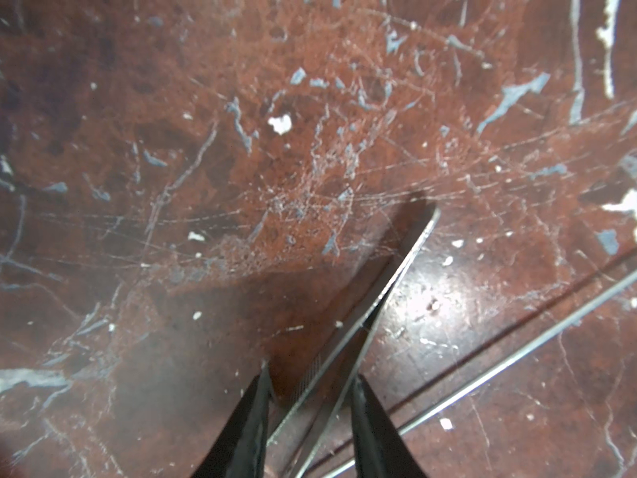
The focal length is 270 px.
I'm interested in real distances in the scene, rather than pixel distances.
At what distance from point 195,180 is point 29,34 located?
0.187 feet

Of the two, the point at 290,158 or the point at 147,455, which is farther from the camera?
the point at 147,455

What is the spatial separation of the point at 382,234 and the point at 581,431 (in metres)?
0.104

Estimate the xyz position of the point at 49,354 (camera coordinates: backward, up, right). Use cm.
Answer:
(-9.2, -3.9, -9.7)

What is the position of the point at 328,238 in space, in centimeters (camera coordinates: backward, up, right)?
(-8.5, 0.0, 0.3)

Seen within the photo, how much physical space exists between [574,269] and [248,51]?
0.118m

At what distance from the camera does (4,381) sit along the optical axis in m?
0.094

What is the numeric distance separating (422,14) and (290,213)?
62 millimetres

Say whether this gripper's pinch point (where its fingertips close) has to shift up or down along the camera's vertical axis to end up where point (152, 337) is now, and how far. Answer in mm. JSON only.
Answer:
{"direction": "up", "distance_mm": 18}

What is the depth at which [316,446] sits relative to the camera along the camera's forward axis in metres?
0.103

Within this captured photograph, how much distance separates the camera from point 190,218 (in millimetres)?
83

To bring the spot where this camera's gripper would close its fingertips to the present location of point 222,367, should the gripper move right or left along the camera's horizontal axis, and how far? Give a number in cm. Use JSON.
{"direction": "left", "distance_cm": 3.0}

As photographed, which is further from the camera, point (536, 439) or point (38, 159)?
point (536, 439)

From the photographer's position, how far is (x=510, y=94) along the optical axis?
0.255ft

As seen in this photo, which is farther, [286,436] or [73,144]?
[286,436]

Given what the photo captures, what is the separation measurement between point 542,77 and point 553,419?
0.110m

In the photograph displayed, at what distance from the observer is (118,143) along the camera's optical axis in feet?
0.255

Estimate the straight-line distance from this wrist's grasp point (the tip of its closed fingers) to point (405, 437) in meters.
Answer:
0.042

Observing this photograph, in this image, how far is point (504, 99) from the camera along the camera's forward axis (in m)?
0.078

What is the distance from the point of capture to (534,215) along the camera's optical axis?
0.085 meters

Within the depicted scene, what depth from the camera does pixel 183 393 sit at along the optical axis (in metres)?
0.097

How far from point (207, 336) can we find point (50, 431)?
7.5cm

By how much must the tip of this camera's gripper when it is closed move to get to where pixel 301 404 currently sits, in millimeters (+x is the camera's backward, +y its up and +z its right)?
(-4, -6, -2)

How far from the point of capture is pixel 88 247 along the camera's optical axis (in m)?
0.084

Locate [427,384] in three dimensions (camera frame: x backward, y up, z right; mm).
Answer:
(-98, -49, 39)
